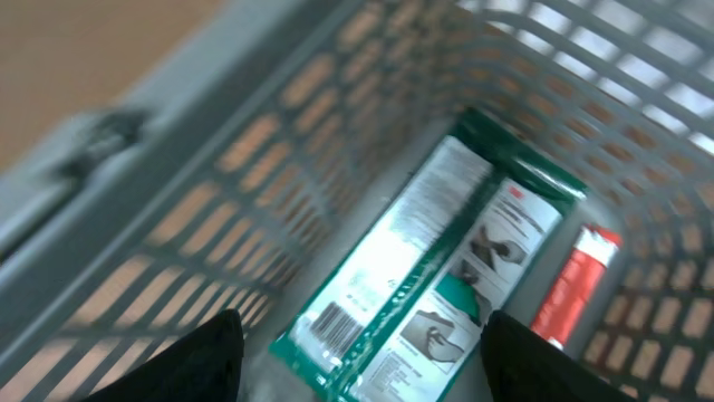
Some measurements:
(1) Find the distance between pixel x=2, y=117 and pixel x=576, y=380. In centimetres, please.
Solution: ~42.0 centimetres
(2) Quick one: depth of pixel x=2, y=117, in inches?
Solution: 11.7 inches, roughly.
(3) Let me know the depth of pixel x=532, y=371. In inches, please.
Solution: I'd estimate 2.8 inches.
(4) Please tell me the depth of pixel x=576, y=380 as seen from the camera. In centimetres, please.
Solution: Around 6.1 centimetres.
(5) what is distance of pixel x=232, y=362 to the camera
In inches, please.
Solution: That's 3.7 inches.
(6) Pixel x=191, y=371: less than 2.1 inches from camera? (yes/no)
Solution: no
